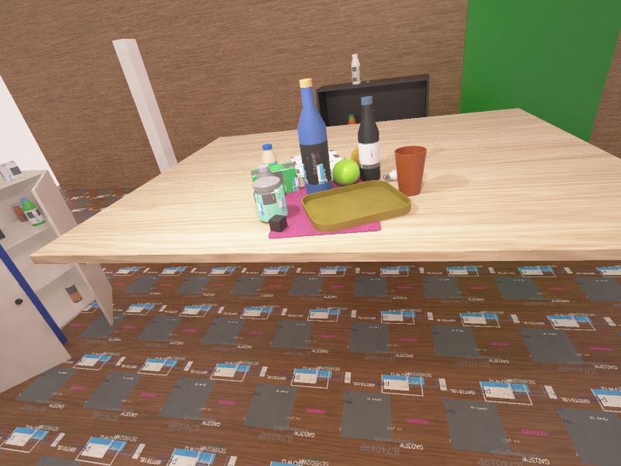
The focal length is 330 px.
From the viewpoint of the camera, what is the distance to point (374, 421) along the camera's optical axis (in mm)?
1241

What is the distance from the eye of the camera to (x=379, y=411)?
1.272 metres

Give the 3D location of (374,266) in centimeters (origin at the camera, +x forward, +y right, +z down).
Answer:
(208.3, 40.8, 21.5)

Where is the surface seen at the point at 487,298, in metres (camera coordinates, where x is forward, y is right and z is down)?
(1.714, 0.926, 0.344)

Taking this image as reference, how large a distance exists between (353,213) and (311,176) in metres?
0.174

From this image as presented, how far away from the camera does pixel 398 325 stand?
1634 mm

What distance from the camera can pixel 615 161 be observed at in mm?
875

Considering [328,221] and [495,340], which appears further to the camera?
[495,340]

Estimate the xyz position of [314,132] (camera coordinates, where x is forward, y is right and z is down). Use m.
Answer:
(0.829, 0.011, -0.255)

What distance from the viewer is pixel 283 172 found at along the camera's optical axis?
0.948 metres

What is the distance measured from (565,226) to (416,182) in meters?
0.321

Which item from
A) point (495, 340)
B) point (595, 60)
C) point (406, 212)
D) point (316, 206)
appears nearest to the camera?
point (406, 212)

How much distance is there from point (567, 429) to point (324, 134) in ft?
4.255

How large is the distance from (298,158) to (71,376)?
158.1 centimetres

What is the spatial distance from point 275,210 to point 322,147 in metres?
0.211

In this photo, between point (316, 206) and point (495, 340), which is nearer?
point (316, 206)

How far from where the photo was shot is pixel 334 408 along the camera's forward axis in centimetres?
130.7

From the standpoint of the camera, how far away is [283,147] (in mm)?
1462

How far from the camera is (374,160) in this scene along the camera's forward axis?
36.98 inches

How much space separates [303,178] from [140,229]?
1.579ft

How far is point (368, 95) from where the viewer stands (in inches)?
76.80

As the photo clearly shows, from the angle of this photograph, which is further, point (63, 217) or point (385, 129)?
point (63, 217)

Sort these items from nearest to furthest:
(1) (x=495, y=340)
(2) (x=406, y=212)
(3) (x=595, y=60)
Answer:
(2) (x=406, y=212) → (1) (x=495, y=340) → (3) (x=595, y=60)
